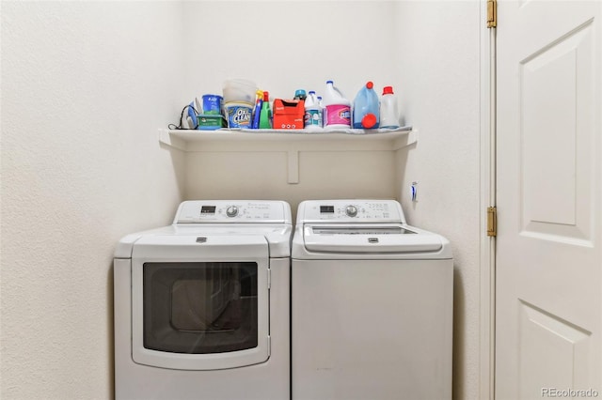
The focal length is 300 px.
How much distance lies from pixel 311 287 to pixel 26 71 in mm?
1160

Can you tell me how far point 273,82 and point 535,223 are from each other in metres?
1.74

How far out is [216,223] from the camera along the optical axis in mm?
1740

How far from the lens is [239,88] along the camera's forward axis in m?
1.83

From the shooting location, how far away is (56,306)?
97 cm

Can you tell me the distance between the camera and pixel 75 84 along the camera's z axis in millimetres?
1046

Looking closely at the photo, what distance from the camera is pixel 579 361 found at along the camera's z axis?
78cm

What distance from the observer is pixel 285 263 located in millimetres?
1238

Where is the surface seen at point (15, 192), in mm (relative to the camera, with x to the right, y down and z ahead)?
(-781, -22, 824)

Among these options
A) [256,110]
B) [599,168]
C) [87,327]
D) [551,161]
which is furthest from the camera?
[256,110]

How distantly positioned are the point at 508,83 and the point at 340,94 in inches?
41.4

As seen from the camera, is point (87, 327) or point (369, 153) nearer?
point (87, 327)

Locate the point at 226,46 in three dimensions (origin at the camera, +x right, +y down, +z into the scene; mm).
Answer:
(-520, -1070, 2096)

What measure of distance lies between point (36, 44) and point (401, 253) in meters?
1.42

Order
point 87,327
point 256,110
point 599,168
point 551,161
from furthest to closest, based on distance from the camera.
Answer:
point 256,110, point 87,327, point 551,161, point 599,168

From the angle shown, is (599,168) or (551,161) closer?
(599,168)

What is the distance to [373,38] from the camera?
6.90 feet

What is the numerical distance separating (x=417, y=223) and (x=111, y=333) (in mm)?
1584

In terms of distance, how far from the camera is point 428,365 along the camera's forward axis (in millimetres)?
1230

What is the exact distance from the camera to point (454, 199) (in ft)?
4.29

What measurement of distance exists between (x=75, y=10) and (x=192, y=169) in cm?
114

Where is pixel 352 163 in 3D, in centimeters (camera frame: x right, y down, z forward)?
(36, -25, 209)

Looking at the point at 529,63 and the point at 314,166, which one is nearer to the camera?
the point at 529,63
